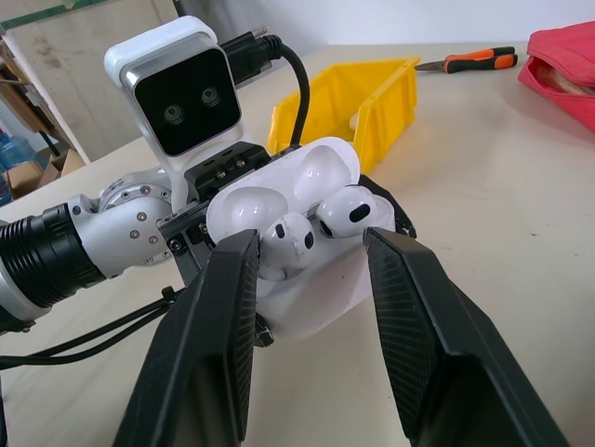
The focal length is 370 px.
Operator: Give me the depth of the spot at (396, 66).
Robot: around 17.0 inches
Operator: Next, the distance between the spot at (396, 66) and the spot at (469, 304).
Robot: around 16.8 inches
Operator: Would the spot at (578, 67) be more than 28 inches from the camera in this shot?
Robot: no
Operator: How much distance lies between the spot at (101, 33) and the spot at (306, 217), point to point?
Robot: around 35.6 inches
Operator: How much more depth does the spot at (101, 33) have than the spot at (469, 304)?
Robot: around 28.9 inches
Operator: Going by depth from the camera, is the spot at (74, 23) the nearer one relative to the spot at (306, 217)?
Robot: no
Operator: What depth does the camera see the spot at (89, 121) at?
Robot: around 32.8 inches
